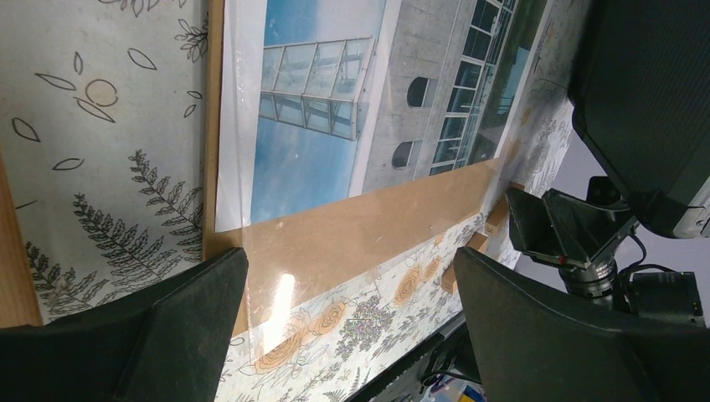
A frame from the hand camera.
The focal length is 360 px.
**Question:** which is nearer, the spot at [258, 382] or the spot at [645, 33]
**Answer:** The spot at [258, 382]

